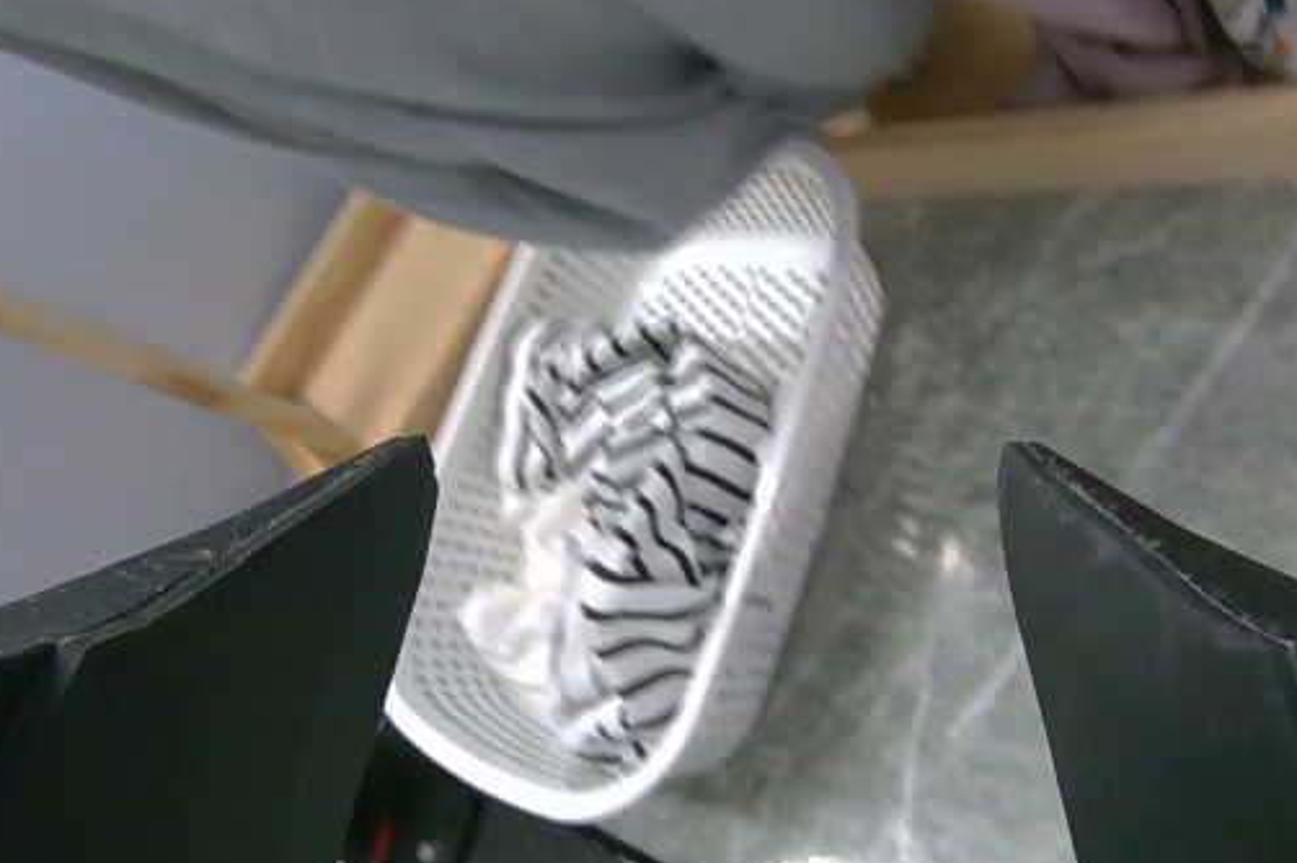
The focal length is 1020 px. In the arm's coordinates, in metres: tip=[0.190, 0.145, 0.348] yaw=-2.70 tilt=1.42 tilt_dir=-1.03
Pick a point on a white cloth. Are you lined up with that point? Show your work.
White cloth: at (631, 432)
Where the gripper would land if lowered straight down: (1229, 740)
Offset right in the picture ≈ -0.233 m
Offset up in the picture ≈ 0.153 m
Picture right, in the arm's axes = (cos(yaw), sin(yaw)) = (cos(-2.70), sin(-2.70)) = (-0.904, -0.427)
Picture up, in the arm's axes = (-sin(yaw), cos(yaw)) = (0.427, -0.904)
Move = offset right × picture right + offset up × picture up = -0.233 × (-0.904, -0.427) + 0.153 × (0.427, -0.904) = (0.276, -0.039) m
Goal = tip + move = (0.190, 0.145) + (0.276, -0.039) = (0.466, 0.106) m
Length of the move = √(0.276² + (-0.039)²) = 0.279 m
Lined up (within 0.02 m)? 0.279 ≥ 0.02, so no
